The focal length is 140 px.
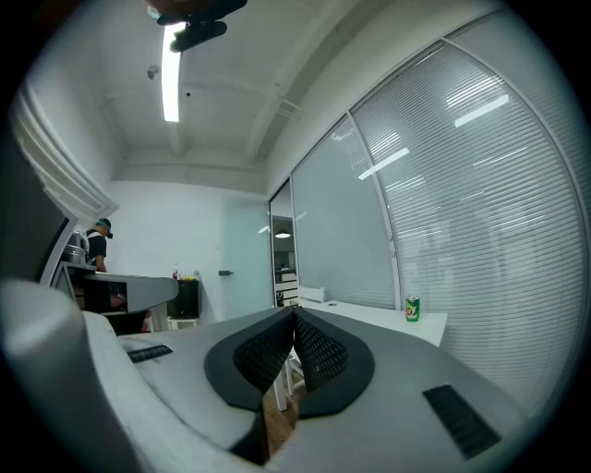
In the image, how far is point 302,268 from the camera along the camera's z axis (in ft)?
4.963

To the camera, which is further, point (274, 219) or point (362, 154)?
point (274, 219)

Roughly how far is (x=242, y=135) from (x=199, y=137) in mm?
820

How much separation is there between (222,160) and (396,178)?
115.79 inches

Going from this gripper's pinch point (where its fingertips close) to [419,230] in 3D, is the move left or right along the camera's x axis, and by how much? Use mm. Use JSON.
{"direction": "right", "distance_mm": 653}

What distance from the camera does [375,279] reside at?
2.595 feet

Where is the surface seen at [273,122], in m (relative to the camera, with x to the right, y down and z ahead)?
(-0.390, -2.029, 2.082)

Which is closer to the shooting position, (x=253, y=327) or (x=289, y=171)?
(x=253, y=327)

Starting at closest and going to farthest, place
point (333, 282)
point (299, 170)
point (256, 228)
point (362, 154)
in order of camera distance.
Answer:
1. point (362, 154)
2. point (333, 282)
3. point (299, 170)
4. point (256, 228)

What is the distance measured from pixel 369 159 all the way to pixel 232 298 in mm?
2361

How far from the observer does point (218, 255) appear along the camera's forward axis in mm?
1957

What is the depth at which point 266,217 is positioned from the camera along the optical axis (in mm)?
2525

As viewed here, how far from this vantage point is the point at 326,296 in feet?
3.787

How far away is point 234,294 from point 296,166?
6.756 ft

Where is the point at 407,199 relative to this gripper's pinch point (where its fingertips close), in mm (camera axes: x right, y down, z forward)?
(632, -255, 533)

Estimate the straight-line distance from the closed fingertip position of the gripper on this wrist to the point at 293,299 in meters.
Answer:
2.962

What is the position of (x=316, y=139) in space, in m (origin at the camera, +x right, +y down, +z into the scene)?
(0.227, -1.045, 1.343)

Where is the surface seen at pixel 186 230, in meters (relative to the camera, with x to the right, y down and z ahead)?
(-1.642, -0.072, 1.794)

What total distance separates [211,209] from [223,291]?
1317mm

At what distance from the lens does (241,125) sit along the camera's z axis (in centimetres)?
201.6

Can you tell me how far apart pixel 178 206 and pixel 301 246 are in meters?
2.011

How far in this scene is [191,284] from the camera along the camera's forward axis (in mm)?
1428

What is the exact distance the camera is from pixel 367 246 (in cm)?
86.6

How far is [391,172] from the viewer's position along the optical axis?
71.4 centimetres

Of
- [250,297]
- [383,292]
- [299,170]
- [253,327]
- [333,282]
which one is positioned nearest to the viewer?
[253,327]

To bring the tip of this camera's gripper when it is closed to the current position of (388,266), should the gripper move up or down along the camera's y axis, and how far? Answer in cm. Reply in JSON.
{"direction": "down", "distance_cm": 13.3}
